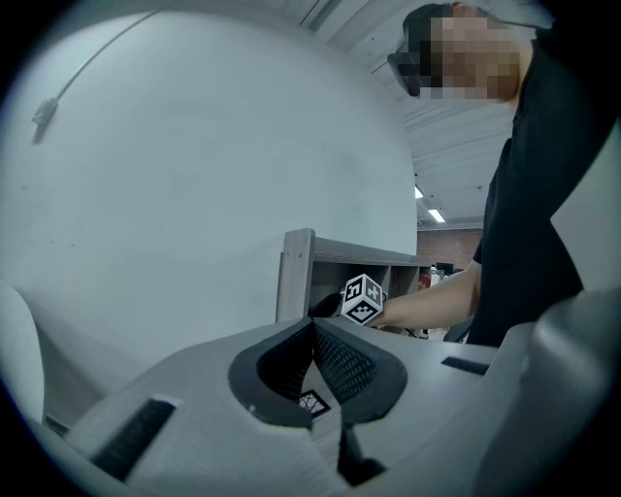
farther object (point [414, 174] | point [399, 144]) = point [414, 174]
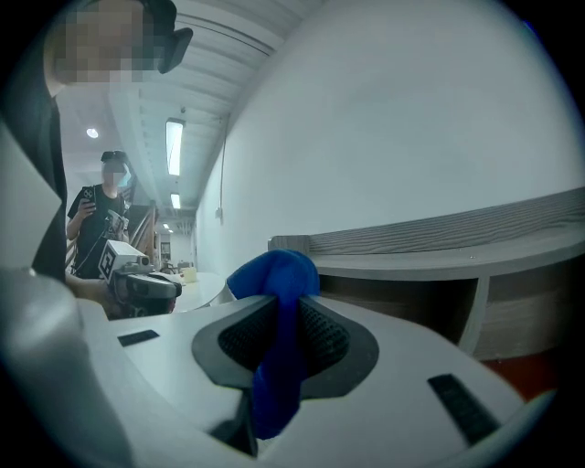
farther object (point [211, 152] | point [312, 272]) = point [211, 152]
